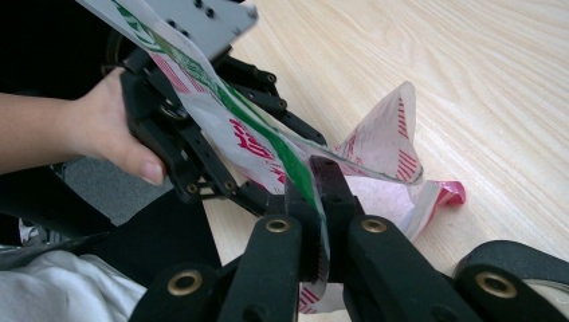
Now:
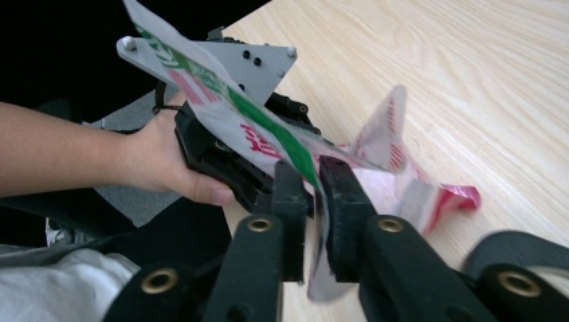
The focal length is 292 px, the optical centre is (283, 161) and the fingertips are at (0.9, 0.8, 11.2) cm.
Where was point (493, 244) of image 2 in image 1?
[485, 253]
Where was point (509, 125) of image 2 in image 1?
[496, 128]
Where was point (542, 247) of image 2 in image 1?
[535, 258]
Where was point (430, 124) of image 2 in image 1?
[419, 125]
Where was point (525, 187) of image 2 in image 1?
[512, 191]
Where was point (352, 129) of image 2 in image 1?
[339, 128]
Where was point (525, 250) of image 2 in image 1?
[517, 260]
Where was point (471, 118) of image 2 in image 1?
[459, 120]
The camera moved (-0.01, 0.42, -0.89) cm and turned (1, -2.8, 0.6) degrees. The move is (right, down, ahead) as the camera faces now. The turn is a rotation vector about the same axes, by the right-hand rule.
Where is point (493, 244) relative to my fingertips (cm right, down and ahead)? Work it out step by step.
In image 1: (485, 253)
Lens distortion: small
Without the rotation = (485, 253) rotated by (-1, 2.8, -0.6) degrees = (509, 260)
Parallax in x = 509 - 493 = 16 px
Pixels from centre = 509 - 283 = 226 px
Depth = (focal length · move right - pixels from centre · move ahead) / parallax = (292 · (-0.01) - 226 · (-0.89)) / 16 = (-2.92 - (-201.14)) / 16 = 198.22 / 16 = 12.4 cm
Right of the camera = (x - centre x) · depth / focal length = (493 - 283) · 12.4 / 292 = 8.9 cm
Down from the camera = (y - centre y) · depth / focal length = (244 - 161) · 12.4 / 292 = 3.5 cm
Offset = (right, down, depth) - fingertips = (8.9, 3.5, 12.4) - (0.9, 0.8, 11.2) = (8.0, 2.7, 1.2) cm
Between the fingers? no
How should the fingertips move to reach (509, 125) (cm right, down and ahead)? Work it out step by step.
In image 1: (496, 128)
Lens distortion: small, but the shift is too small to rely on once the turn is undone
Estimated depth ≈ 22.6 cm
Right of the camera ≈ 17.7 cm
Down from the camera ≈ -2.9 cm
Offset = (right, down, depth) - fingertips = (17.7, -2.9, 22.6) - (0.9, 0.8, 11.2) = (16.8, -3.7, 11.4) cm
Between the fingers? no
